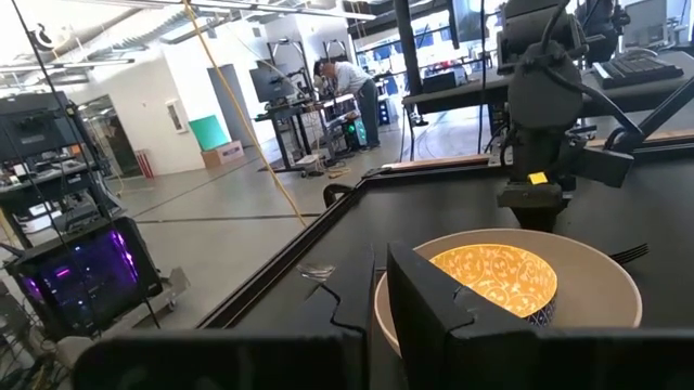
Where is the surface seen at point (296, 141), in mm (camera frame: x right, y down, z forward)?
(-795, -850, 5257)

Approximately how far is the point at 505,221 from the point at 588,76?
40.12 inches

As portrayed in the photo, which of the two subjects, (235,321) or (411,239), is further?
(411,239)

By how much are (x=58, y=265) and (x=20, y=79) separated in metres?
4.579

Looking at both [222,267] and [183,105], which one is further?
[183,105]

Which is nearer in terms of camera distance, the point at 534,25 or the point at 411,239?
the point at 534,25

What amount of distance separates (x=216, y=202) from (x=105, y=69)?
3.438m

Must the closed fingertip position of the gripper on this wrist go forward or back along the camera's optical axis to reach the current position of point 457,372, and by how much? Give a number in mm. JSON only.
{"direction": "back", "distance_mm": 53}

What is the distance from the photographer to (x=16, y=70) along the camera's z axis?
4682 mm

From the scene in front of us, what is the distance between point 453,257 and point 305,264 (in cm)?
27.2

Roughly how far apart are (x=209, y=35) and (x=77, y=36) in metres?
1.840

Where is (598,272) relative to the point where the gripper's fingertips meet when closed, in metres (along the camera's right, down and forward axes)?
(0.216, 0.049, 0.207)

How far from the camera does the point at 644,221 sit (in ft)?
1.467

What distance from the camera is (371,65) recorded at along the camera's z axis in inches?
207.13

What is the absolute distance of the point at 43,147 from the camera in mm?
2253

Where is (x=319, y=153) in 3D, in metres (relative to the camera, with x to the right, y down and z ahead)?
(-0.444, -0.656, 5.143)

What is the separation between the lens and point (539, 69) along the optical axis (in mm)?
330

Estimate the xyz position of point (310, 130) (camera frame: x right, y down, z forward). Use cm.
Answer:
(-57.8, -100.0, 519.8)

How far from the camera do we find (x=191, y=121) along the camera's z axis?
6.153m

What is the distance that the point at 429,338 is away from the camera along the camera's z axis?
6.8 centimetres

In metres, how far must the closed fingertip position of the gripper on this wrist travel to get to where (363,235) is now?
0.508

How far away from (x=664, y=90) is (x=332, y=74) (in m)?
4.139

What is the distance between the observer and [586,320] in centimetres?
30.0

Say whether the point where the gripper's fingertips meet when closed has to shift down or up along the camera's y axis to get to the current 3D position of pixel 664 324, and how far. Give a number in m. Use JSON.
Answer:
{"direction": "down", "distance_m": 0.089}

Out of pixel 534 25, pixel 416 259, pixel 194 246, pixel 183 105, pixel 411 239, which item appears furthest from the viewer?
pixel 183 105

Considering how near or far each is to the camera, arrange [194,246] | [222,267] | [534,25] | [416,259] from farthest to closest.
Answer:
1. [194,246]
2. [222,267]
3. [534,25]
4. [416,259]

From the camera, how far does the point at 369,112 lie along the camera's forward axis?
4851 millimetres
